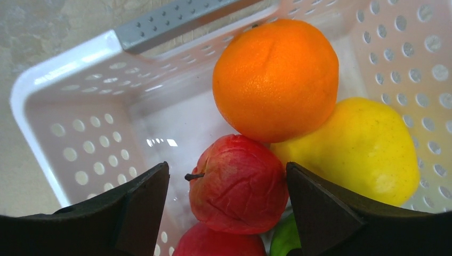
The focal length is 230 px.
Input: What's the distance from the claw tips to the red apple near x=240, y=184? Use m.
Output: 0.017 metres
